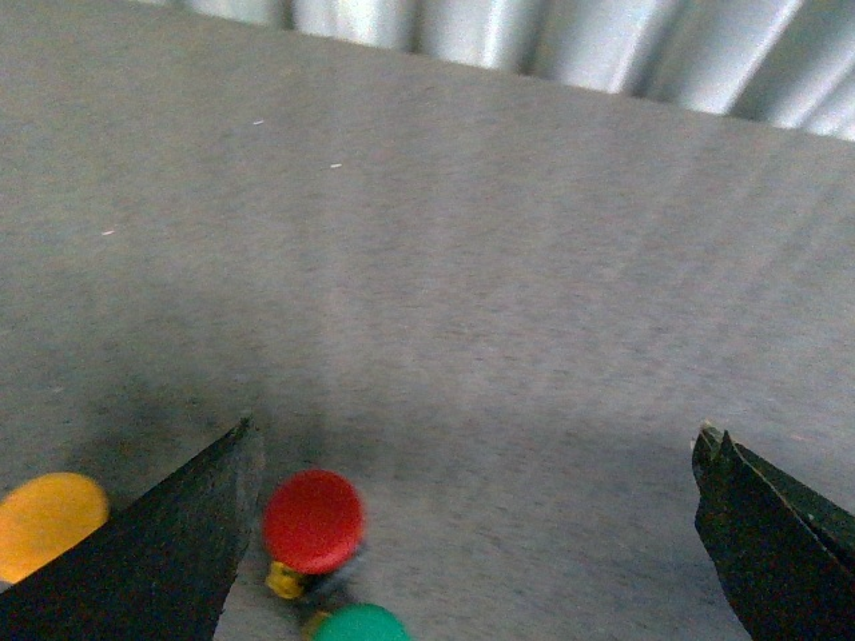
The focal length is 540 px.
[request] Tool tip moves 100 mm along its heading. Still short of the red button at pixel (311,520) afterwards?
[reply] no
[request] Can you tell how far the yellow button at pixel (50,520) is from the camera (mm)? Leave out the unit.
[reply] 186
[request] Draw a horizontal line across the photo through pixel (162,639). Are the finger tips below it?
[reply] no
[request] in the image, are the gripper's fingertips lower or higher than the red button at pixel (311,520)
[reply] higher
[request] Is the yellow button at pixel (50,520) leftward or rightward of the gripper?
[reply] left
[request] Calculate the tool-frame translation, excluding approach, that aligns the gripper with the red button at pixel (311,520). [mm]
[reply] left: 51, then down: 89
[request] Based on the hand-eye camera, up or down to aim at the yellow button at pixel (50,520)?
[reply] down
